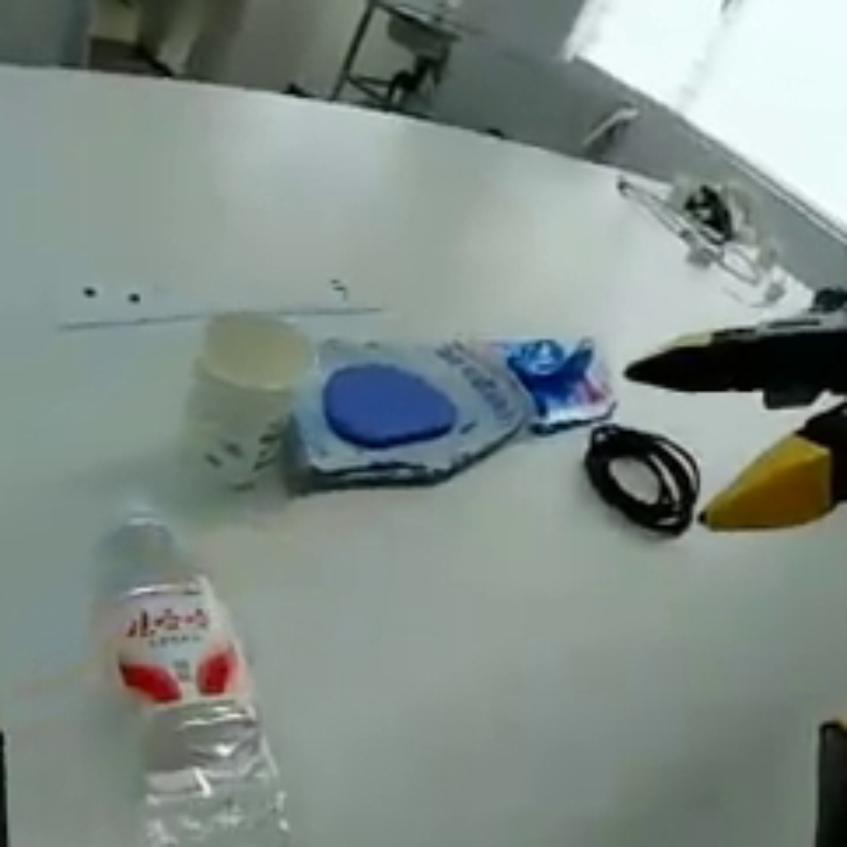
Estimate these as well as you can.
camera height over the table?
It's 11.5 inches up.
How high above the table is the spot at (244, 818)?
It's 1.2 inches up.
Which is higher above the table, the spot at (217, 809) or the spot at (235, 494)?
The spot at (217, 809) is higher.
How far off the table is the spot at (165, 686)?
Its height is 2.1 inches.
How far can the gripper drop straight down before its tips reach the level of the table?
The tips are 7.4 inches up.
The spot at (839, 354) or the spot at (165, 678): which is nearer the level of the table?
The spot at (165, 678) is lower.
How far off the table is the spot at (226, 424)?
Its height is 1.9 inches.
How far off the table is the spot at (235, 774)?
Its height is 2.0 inches.
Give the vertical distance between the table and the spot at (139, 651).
It's 2.0 inches up.
